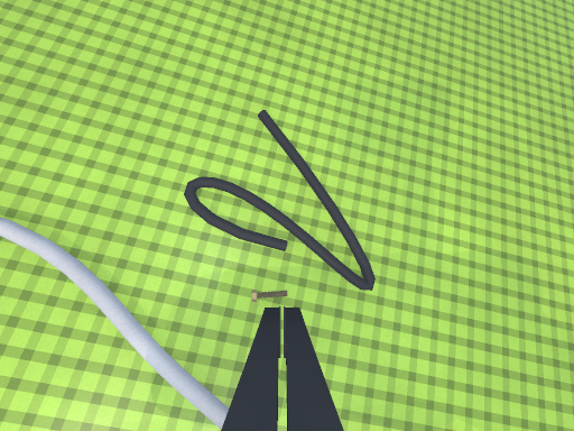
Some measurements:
Query: How far does point (482, 148) sit from the bolt at (267, 294)?
(1) 0.16 m (2) 0.11 m (3) 0.07 m
Result: 1
Query: Estimate how far from the lens point (461, 27) is.
(1) 0.09 m (2) 0.18 m
Result: 2
Query: Judging from the image, how far is point (270, 14) from point (44, 86)?
(1) 0.13 m (2) 0.22 m
Result: 1
Query: Camera distance of point (482, 148)?
(1) 0.16 m (2) 0.06 m (3) 0.27 m (4) 0.09 m
Result: 1
Query: Judging from the image, how far is point (165, 92) from point (223, 176)?
(1) 0.04 m (2) 0.03 m (3) 0.06 m (4) 0.02 m
Result: 3
Query: From this vantage point, how far off is point (223, 176)?
(1) 0.13 m (2) 0.08 m (3) 0.03 m (4) 0.05 m
Result: 1
